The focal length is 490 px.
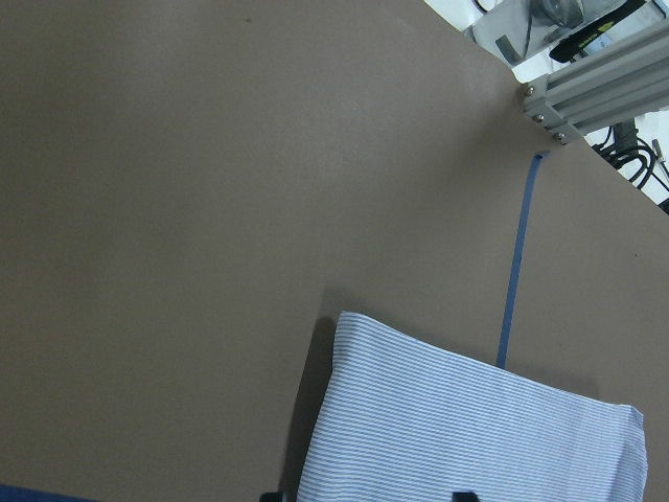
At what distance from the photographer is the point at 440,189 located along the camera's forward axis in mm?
378

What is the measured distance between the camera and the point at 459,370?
355mm

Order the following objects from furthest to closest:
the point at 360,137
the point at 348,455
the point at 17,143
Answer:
1. the point at 360,137
2. the point at 348,455
3. the point at 17,143

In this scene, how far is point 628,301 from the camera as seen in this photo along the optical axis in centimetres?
50.7

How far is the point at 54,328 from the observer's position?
0.23 metres

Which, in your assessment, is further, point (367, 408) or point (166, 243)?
point (367, 408)

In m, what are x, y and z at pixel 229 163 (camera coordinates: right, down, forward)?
(-0.062, -0.053, 0.286)

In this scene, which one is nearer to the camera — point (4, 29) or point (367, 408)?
point (4, 29)

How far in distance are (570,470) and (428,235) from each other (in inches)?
9.46

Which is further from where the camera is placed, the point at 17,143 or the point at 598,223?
the point at 598,223

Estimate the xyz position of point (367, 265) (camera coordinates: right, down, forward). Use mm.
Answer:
(22, 8, 330)

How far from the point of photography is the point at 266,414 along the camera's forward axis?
0.906 feet

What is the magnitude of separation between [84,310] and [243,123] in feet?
0.45

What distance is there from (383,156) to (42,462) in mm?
269

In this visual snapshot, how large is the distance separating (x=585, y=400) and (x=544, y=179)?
0.20 metres

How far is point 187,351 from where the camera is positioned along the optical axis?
25.8cm

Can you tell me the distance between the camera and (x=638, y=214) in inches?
21.39

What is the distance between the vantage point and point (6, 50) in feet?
0.76

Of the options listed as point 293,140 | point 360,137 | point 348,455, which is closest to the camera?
point 348,455

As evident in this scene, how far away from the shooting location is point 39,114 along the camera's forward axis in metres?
0.24

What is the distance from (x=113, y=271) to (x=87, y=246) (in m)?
0.02

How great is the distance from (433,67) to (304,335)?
243 mm

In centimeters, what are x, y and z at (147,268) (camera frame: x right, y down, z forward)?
(-9.7, 0.7, 25.3)
